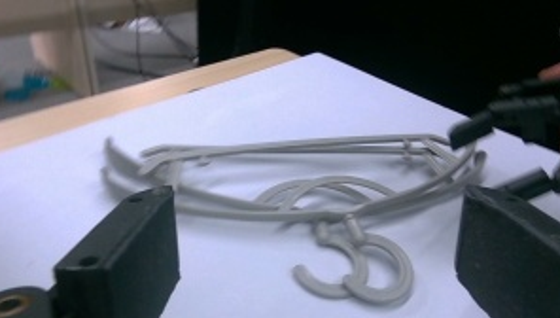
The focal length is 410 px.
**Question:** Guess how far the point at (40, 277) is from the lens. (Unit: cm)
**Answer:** Approximately 29.6 cm.

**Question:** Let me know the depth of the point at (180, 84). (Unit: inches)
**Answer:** Maybe 24.2 in.

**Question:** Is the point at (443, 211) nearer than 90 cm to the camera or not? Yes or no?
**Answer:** yes

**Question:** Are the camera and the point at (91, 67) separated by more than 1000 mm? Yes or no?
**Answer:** yes

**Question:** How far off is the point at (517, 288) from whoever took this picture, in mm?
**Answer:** Depth: 79 mm.

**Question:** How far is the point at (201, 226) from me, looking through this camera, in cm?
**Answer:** Approximately 35.7 cm.

